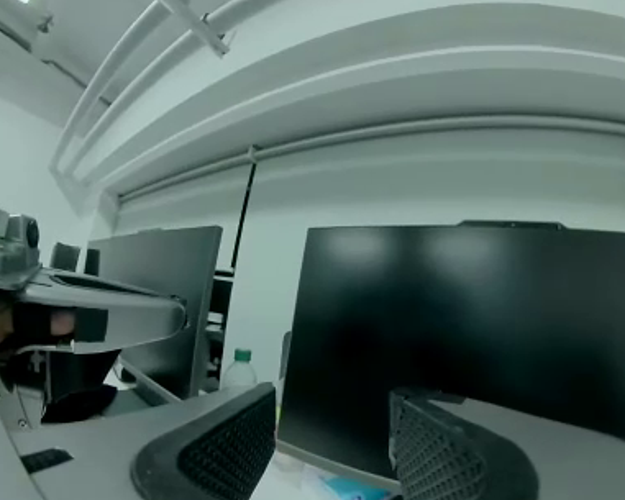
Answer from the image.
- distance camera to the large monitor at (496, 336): 20.3 cm
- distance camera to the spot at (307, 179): 99.3 cm
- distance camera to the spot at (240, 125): 101.6 cm
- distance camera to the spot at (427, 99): 72.0 cm
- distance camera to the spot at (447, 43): 64.7 cm
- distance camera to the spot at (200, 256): 40.6 cm
